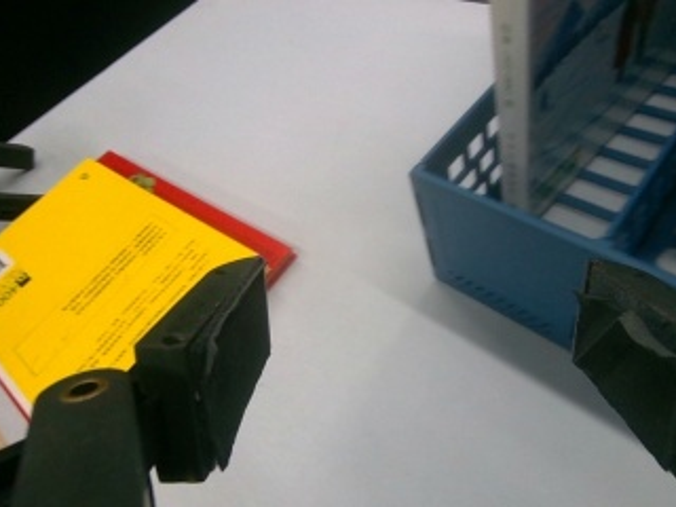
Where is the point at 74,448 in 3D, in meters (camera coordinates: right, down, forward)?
(-0.030, 0.023, 0.056)

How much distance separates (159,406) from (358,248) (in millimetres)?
236

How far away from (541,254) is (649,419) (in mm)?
112

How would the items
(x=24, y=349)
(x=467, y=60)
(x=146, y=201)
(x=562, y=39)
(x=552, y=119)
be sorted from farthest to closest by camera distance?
1. (x=467, y=60)
2. (x=146, y=201)
3. (x=24, y=349)
4. (x=552, y=119)
5. (x=562, y=39)

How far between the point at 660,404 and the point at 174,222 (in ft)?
0.998

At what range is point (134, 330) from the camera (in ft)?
0.918

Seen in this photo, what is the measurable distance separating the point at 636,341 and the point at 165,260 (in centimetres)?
28.2

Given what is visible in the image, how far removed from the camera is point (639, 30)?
23.4cm

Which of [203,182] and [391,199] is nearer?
[391,199]

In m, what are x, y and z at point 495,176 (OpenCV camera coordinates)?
(0.093, -0.045, 0.263)

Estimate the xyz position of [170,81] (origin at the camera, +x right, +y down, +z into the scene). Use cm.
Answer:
(-17.6, -18.3, 50.2)

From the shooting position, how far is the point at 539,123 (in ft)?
0.694

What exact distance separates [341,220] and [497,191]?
0.350 feet

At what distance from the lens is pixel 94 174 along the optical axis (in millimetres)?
386

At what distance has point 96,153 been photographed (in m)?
0.463

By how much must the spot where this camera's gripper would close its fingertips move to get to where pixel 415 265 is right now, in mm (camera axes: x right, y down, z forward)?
(29, 0, 168)

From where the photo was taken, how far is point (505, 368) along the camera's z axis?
0.226 metres

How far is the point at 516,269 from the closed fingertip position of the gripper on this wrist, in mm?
105

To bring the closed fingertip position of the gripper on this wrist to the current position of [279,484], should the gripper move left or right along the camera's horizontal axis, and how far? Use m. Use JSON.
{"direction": "left", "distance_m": 0.047}

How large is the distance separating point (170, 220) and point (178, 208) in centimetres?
3.8

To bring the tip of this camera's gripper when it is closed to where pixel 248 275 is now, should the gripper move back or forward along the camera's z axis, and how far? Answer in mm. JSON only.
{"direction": "back", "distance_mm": 21}

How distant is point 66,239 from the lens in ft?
1.145

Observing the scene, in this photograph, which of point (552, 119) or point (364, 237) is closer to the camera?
point (552, 119)

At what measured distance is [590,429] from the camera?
0.199m

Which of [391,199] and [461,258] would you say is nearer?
[461,258]

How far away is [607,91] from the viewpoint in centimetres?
24.5

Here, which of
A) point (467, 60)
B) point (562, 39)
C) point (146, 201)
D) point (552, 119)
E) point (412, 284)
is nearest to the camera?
point (562, 39)
